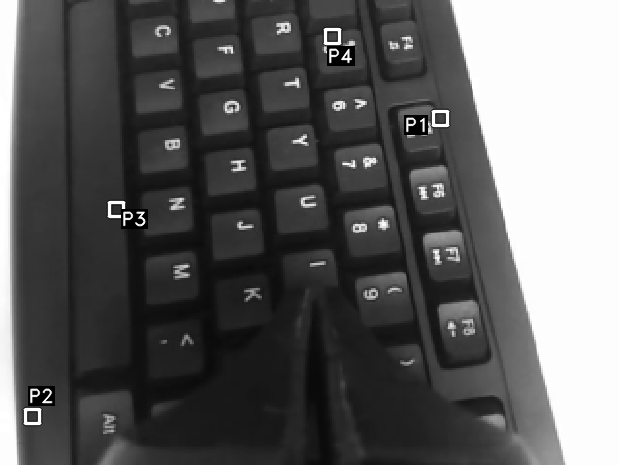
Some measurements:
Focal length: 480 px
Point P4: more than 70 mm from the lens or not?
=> yes
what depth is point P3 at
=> Around 137 mm.
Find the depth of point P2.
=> Close to 127 mm.
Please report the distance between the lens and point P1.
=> That's 142 mm.
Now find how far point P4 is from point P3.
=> Straight line: 82 mm.
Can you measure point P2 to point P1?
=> I'd say 140 mm.
